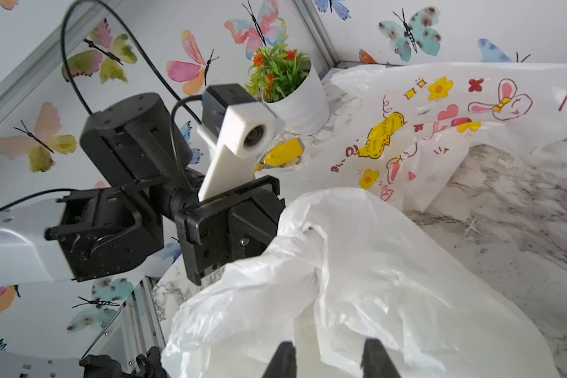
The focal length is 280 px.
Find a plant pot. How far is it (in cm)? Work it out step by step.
Position in the image: (304, 112)
Endpoints: (285, 122), (323, 89)
Size in the image = √((323 - 285)² + (122 - 89)²) = 50 px
Actual size ≈ 10.5 cm
Distance = focal length × actual size / size in the image = 280 × 10.5 / 50 = 58.8 cm
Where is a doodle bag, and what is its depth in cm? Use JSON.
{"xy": [441, 108], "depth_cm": 41.2}
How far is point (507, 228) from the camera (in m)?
0.34
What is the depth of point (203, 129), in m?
0.21
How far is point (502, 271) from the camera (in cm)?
32.0
